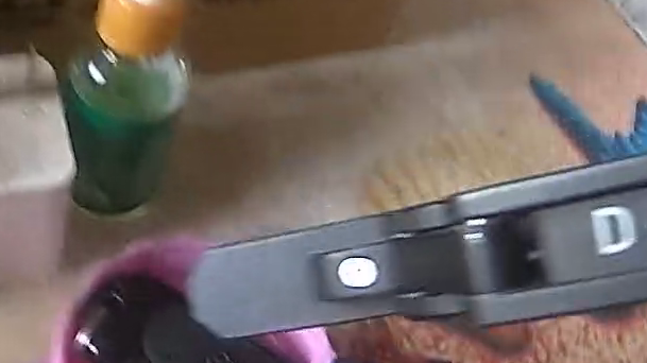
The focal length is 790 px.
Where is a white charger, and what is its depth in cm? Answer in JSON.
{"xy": [6, 102], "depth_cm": 19.9}
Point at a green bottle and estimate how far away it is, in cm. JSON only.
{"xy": [124, 87], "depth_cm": 20.2}
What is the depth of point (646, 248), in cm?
10.1
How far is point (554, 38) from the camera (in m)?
0.370
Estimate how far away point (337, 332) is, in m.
0.241
